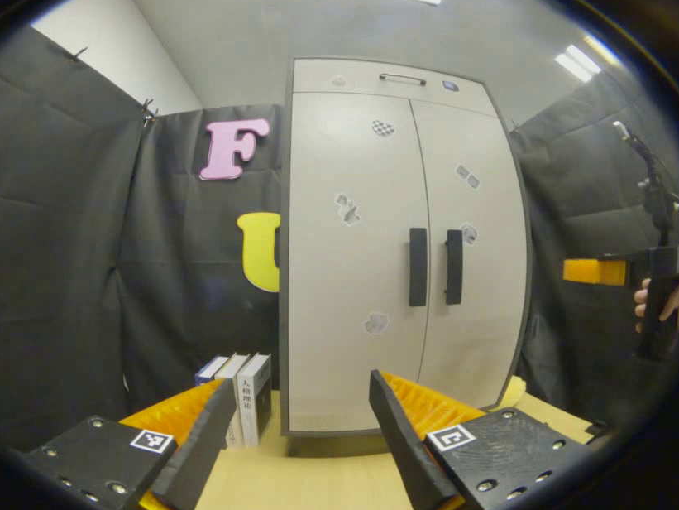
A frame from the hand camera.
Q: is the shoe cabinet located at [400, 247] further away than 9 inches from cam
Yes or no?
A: Yes
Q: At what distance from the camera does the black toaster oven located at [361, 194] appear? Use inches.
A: No black toaster oven in view, so I can't say.
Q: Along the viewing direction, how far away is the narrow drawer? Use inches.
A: Along the camera's viewing axis, the narrow drawer is 20.0 inches out.
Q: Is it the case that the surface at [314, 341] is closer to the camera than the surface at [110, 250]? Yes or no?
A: Yes
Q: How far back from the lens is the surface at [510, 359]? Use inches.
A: Relative to the camera, the surface at [510, 359] sits at a depth of 19.8 inches.
